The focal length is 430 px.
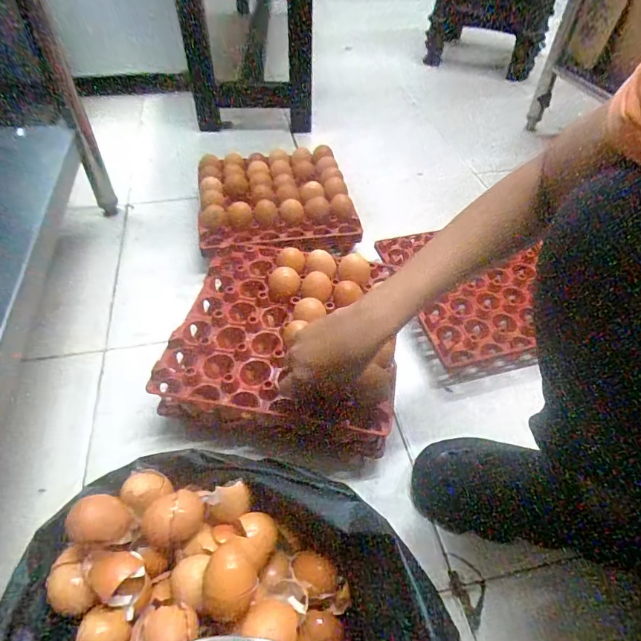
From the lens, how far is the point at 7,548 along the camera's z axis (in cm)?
46.4

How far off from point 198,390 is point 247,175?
1.506ft

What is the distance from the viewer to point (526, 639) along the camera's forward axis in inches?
16.25

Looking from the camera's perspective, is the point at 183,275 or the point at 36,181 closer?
the point at 36,181

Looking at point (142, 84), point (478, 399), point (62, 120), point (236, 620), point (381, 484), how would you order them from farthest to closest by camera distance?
point (142, 84)
point (62, 120)
point (478, 399)
point (381, 484)
point (236, 620)

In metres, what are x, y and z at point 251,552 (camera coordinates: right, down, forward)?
(-0.057, 0.191, 0.355)

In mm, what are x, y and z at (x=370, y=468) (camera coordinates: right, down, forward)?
(63, 185, 540)

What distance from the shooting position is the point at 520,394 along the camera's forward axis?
61.0 centimetres

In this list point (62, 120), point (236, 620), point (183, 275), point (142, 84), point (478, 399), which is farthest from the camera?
point (142, 84)

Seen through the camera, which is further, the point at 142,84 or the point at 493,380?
the point at 142,84

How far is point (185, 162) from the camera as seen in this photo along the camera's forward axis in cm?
120.7

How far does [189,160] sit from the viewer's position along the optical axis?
120.3cm

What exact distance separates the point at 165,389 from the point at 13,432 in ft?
0.687

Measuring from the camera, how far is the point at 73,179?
0.789m

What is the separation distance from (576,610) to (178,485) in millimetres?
391

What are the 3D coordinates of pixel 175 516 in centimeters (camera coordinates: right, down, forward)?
(-12.6, 17.1, 37.6)

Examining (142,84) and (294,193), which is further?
(142,84)

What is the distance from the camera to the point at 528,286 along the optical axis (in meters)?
0.680

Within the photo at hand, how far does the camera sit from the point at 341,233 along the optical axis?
2.534ft

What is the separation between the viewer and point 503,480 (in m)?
0.460

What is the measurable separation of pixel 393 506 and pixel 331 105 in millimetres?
1024

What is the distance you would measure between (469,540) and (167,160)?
1.145 metres

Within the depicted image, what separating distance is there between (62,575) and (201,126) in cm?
105.6
